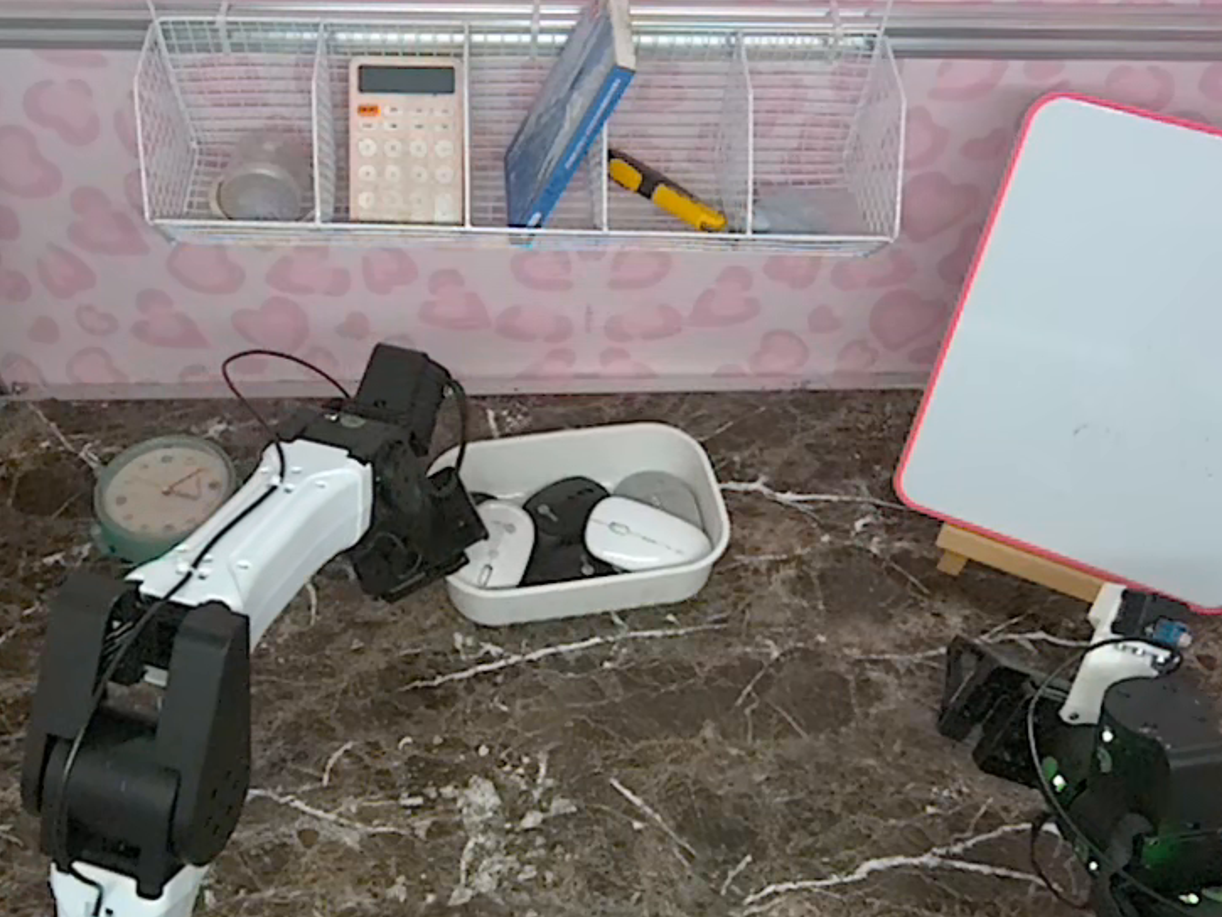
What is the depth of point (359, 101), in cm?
96.3
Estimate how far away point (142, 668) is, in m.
0.63
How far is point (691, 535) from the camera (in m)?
1.06
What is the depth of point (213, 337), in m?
1.24
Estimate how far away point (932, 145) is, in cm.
107.2
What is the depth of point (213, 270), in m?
1.17
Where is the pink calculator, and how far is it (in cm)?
(405, 110), 96.2 cm
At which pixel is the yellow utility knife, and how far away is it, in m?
(663, 194), 0.991 m
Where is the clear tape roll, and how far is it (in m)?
(251, 191), 0.996 m
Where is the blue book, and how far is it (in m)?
(573, 107), 0.907 m
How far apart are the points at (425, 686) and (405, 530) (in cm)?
20.3
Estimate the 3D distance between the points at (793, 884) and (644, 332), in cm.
54.9
